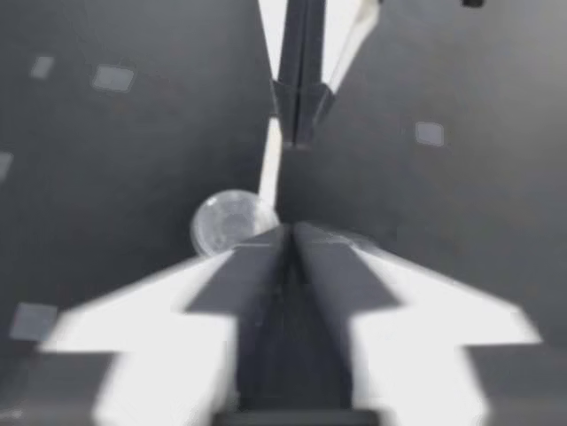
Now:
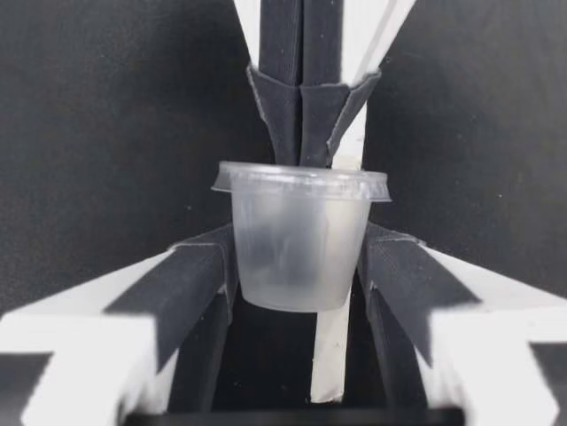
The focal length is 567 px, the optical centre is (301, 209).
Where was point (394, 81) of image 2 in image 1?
[288, 180]
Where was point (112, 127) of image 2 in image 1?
[145, 196]
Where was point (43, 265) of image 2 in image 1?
[106, 260]
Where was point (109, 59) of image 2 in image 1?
[144, 165]
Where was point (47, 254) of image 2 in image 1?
[108, 254]
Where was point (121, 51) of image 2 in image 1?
[150, 161]
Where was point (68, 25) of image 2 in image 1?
[124, 148]
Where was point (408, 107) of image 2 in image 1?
[295, 193]
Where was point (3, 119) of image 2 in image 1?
[88, 190]
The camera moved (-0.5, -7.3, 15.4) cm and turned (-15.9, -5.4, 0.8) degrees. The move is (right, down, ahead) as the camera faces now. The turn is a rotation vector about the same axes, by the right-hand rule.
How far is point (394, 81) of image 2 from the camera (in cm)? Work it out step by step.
In image 1: (288, 180)
Lens distortion: small
Corrected for the turn = (288, 180) rotated by (15.9, 5.4, -0.8) degrees = (341, 15)
Disparity in y = 15 − 81 = -66 px
Pixels from centre = 15 − 209 = -194 px
Depth = (focal length × move down − pixels from centre × move ahead) / disparity = (567 × (-7.3) − (-194) × 15.4) / (-66) = (-4139.1 − (-2987.6)) / (-66) = -1151.5 / (-66) = 17.4 cm
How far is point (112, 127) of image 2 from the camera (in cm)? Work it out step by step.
In image 1: (145, 196)
Lens distortion: small
Corrected for the turn = (145, 196) rotated by (15.9, 5.4, -0.8) degrees = (195, 37)
Disparity in y = 37 − 127 = -90 px
Pixels from centre = 37 − 209 = -172 px
Depth = (focal length × move down − pixels from centre × move ahead) / disparity = (567 × (-7.3) − (-172) × 15.4) / (-90) = (-4139.1 − (-2648.8)) / (-90) = -1490.3 / (-90) = 16.6 cm
